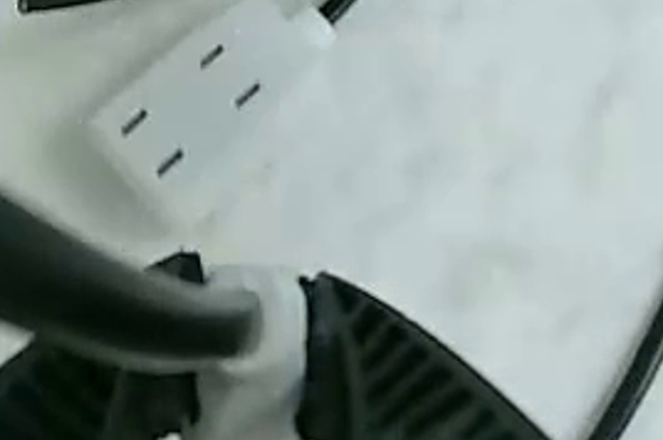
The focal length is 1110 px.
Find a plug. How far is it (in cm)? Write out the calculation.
Position in the image: (199, 119)
Edge pixels: (129, 182), (320, 18)
Span in pixels = √((320 - 129)² + (182 - 18)²) = 252 px
Physical span ≈ 5.8 cm
Distance = focal length · physical span / span in pixels = 1110 · 5.8 / 252 = 25.5 cm
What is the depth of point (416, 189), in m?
0.244
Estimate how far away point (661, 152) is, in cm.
24.0
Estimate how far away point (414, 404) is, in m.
0.109
